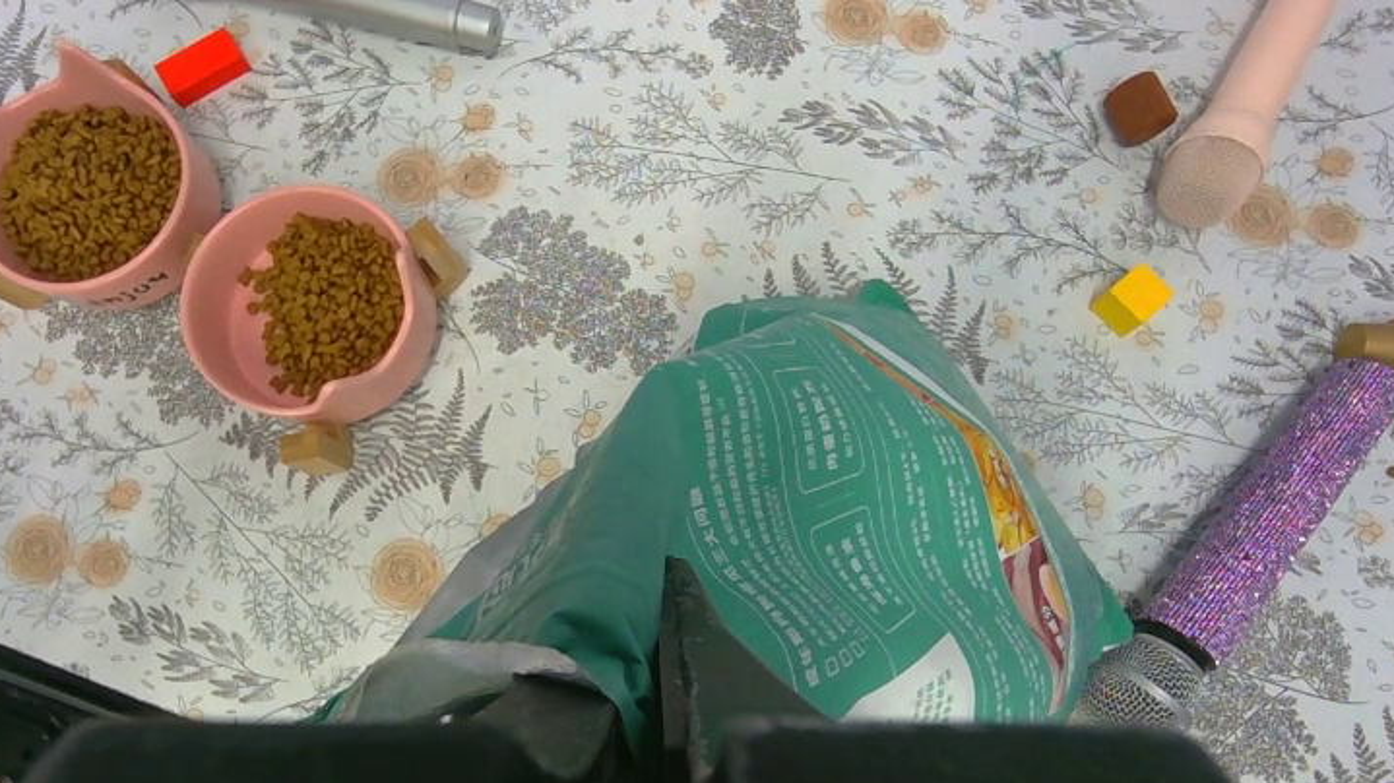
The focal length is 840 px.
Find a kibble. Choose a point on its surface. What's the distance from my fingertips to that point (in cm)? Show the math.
Where the fingertips would meet: pixel (656, 578), depth: about 14.9 cm
Kibble: pixel (90, 175), depth: about 45.6 cm
Ahead = object depth - fingertip depth = 45.6 - 14.9 = 30.7 cm
Right of the fingertips: about -31.4 cm
Down from the fingertips: about -18.3 cm
Total distance = sqrt(ahead^2 + right^2 + down^2) = sqrt(30.7^2 + (-31.4)^2 + (-18.3)^2) = 47.6 cm
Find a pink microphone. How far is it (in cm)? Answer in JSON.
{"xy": [1216, 165], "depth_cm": 44.3}
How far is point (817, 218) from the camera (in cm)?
48.9
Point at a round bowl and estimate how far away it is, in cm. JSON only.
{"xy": [221, 330], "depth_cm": 45.8}
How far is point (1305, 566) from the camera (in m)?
0.444
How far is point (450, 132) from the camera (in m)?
0.508
